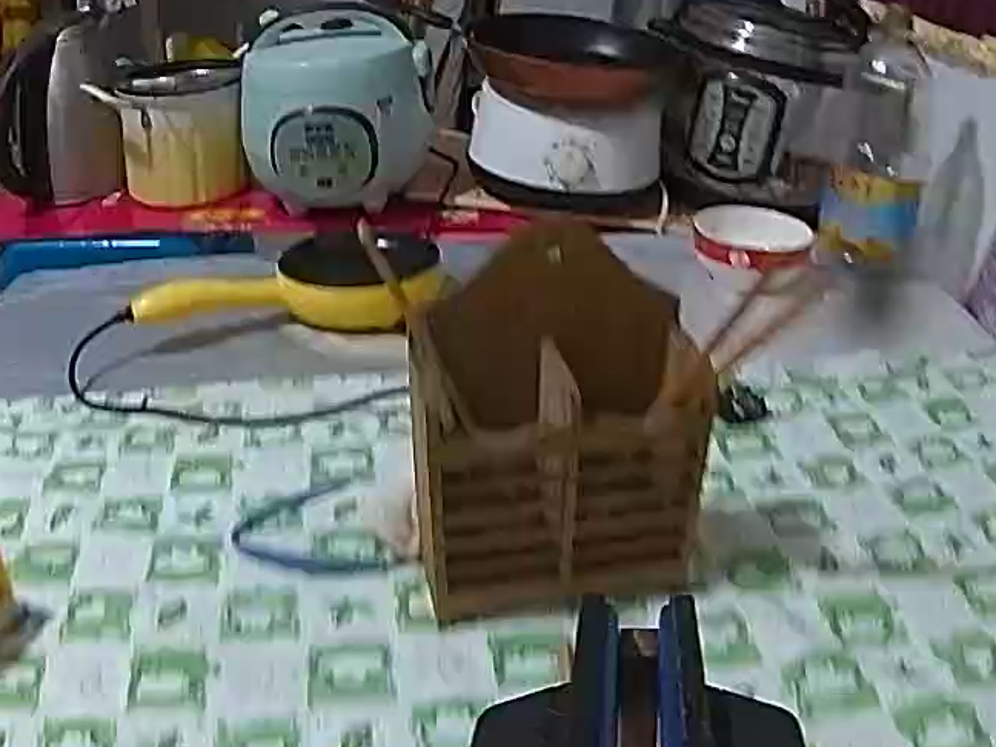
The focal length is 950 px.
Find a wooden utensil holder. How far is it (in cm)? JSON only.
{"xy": [561, 471], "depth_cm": 46.1}
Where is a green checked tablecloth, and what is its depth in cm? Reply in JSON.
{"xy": [143, 692], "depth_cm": 40.4}
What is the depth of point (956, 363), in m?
0.81
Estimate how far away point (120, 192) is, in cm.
102.0
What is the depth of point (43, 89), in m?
0.91
